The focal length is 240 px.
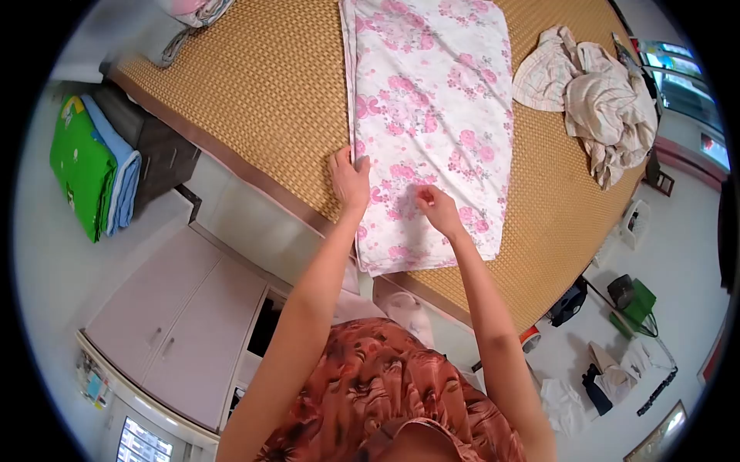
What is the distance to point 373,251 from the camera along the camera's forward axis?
58.2 cm

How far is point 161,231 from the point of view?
2.556 ft

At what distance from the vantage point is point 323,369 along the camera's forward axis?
0.810 ft

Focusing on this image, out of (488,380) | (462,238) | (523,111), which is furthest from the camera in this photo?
(523,111)

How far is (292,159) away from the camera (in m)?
0.500

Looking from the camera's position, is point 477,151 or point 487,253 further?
point 487,253

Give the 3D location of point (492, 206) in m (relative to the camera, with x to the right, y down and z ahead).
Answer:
(0.307, -0.072, 0.573)

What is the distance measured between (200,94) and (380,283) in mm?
772

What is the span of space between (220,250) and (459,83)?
1249 millimetres

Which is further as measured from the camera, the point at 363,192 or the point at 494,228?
the point at 494,228

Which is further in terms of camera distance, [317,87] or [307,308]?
[317,87]

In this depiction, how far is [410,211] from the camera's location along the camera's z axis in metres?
0.564

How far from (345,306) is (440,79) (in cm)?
56.4

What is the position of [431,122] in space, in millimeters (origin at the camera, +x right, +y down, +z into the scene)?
(120, -241, 467)

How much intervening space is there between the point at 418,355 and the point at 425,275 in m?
0.380

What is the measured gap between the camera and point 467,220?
581mm

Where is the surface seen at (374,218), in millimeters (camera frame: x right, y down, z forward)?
(-6, -36, 559)

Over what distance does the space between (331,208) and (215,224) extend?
3.009 ft

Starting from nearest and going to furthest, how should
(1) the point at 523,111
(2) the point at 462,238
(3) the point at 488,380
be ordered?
(3) the point at 488,380, (2) the point at 462,238, (1) the point at 523,111

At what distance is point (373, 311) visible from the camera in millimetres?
544

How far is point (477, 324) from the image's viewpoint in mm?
357

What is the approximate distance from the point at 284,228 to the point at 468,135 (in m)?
0.907

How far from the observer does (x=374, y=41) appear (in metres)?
0.367
